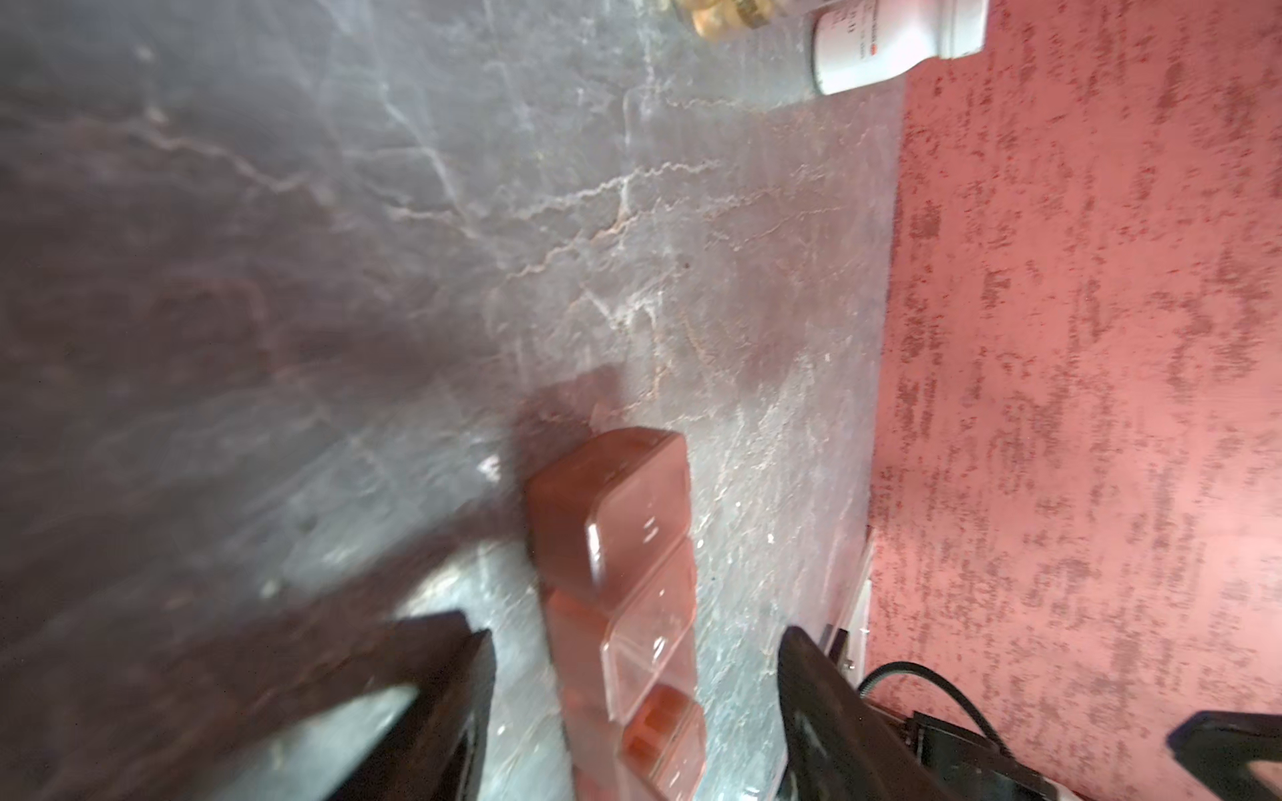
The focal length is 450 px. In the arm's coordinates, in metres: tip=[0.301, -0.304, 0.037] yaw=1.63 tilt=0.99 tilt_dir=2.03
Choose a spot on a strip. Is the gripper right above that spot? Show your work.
Strip: at (625, 589)
Where the gripper would land: (602, 644)
Error right in the picture: about 0.005 m
Error up in the picture: about 0.011 m
Picture right, in the arm's axes = (cos(yaw), sin(yaw)) = (cos(1.63), sin(1.63)) = (-0.059, 0.998)
Picture up, in the arm's axes = (-sin(yaw), cos(yaw)) = (-0.998, -0.059)
Move = error right * picture right + error up * picture up = 0.005 * (-0.059, 0.998) + 0.011 * (-0.998, -0.059) = (-0.011, 0.004) m
Goal = tip + move = (0.301, -0.304) + (-0.011, 0.004) = (0.290, -0.300) m
Length of the move = sqrt((-0.011)^2 + 0.004^2) = 0.012 m
Lined up (within 0.02 m)? 0.012 < 0.02, so yes
